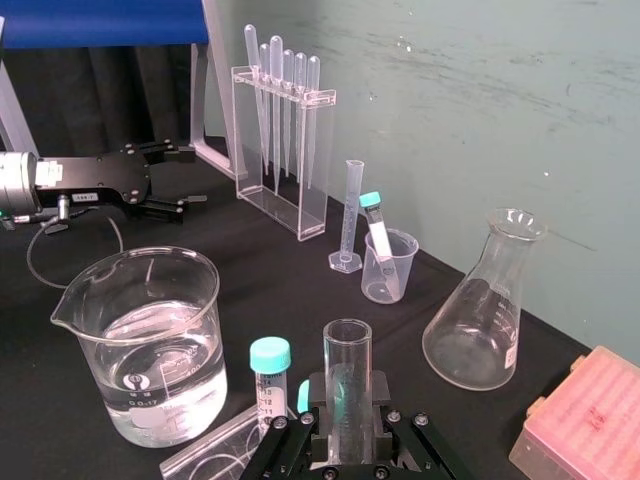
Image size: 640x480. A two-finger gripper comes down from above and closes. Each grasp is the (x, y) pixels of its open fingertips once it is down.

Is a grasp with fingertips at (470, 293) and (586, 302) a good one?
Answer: No

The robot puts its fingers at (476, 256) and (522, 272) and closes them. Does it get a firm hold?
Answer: No

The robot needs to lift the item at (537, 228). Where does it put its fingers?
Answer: [[460, 248], [545, 277]]

